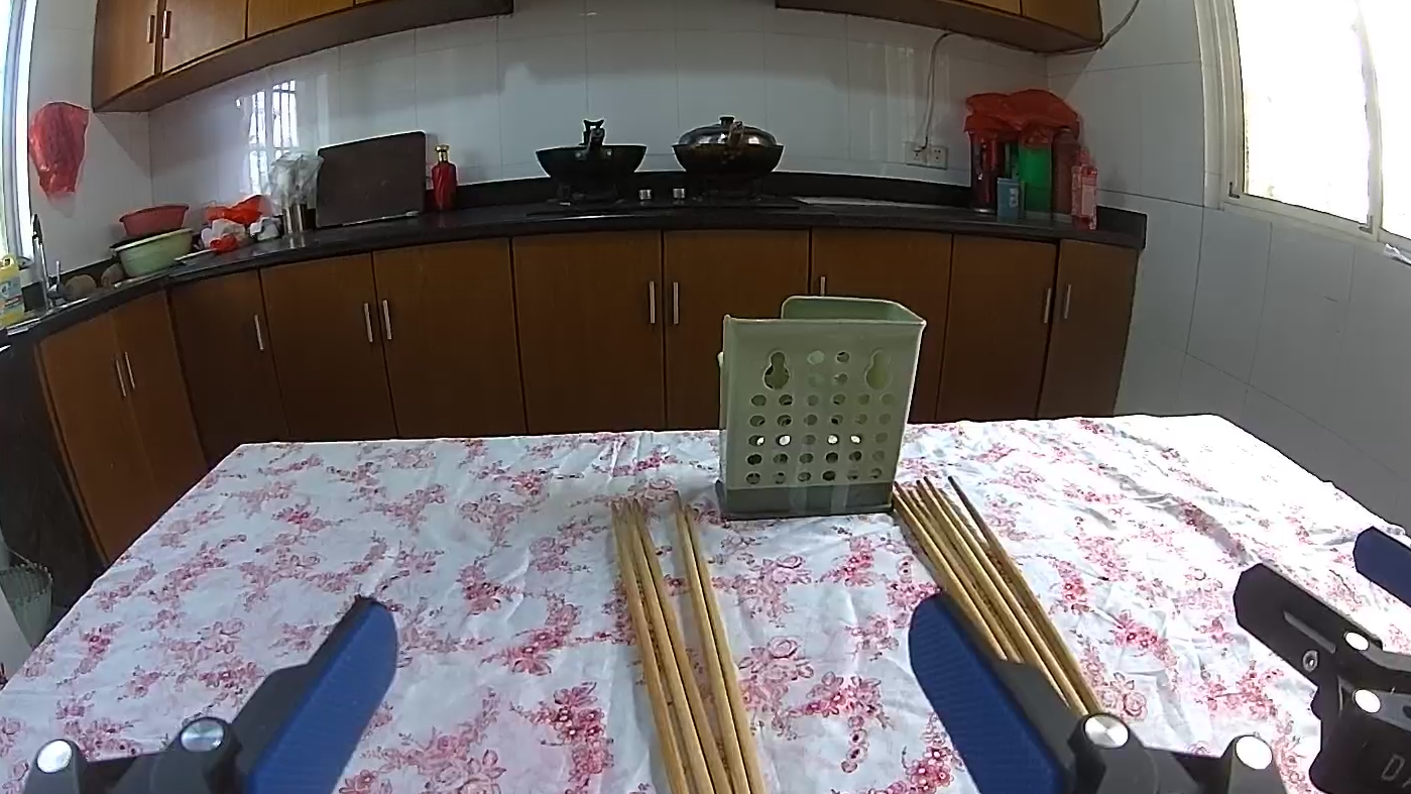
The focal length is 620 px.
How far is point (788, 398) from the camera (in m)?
0.388
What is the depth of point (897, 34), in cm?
172.3
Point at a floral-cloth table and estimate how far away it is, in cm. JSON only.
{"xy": [419, 542], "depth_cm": 39.2}
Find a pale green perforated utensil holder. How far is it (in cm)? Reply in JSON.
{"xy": [817, 406], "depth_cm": 38.8}
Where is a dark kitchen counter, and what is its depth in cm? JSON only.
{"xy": [761, 204], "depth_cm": 151.9}
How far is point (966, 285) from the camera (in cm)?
151.6
